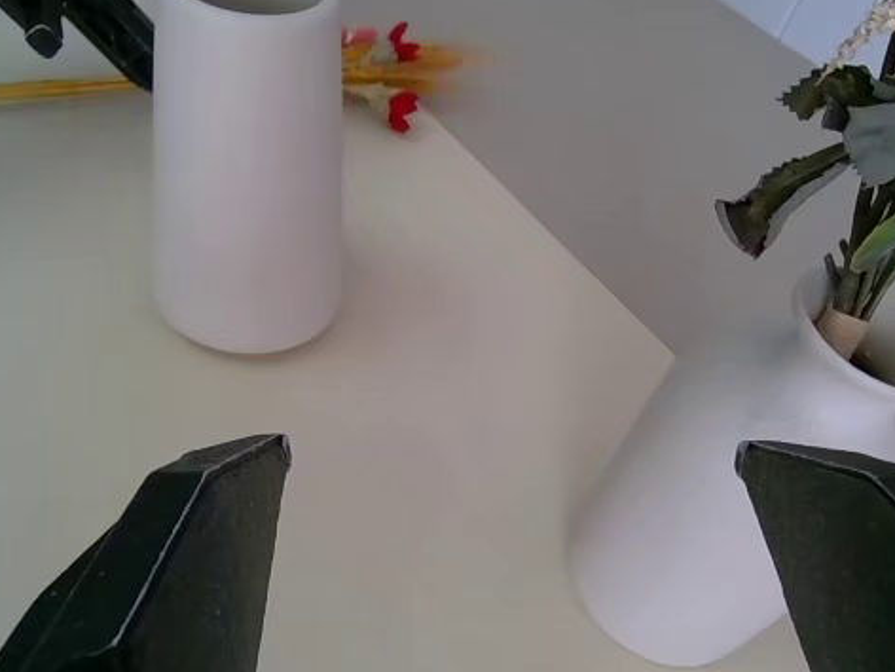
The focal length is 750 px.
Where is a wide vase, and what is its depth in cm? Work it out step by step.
Position in the image: (245, 141)
Endpoints: (154, 149), (342, 149)
Apparent span = 342 − 154 = 188 px
True span ≈ 6.7 cm
Depth = focal length × true span / apparent span = 750 × 6.7 / 188 = 26.7 cm
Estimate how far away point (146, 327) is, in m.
0.317
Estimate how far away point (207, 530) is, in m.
0.073
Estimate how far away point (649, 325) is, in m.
0.396
